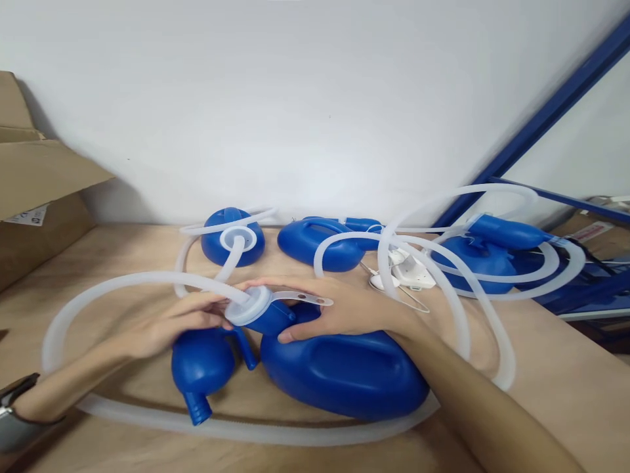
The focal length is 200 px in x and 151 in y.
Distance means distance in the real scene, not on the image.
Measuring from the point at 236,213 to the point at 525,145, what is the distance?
735 mm

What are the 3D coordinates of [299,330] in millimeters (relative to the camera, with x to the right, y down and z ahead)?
(-18, 133, 219)

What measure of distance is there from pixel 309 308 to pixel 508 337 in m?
0.396

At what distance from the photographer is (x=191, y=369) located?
216 mm

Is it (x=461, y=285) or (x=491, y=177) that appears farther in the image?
(x=491, y=177)

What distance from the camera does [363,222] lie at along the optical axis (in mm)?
625

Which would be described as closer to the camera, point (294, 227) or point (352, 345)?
point (352, 345)

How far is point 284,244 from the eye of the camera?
493mm

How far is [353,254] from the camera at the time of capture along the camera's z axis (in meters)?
0.450

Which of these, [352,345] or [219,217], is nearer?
[352,345]

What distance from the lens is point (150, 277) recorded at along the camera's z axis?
0.208 meters

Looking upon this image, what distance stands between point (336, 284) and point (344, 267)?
0.767 ft

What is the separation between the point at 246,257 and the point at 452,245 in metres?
0.503

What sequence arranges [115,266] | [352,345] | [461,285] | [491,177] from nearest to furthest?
[352,345] < [115,266] < [461,285] < [491,177]

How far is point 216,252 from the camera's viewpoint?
39.6 cm

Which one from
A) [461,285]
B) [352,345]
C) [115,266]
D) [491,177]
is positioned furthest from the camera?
[491,177]

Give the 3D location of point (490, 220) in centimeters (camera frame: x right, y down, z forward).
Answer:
(36.3, -4.4, 48.4)

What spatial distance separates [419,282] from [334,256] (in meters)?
0.205

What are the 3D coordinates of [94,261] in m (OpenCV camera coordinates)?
(-0.460, 0.069, 0.365)

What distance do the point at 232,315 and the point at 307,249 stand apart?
27.5 centimetres

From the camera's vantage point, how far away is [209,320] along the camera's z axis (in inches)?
7.84

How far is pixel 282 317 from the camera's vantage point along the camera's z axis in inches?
8.99

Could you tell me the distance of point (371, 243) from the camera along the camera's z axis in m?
0.451
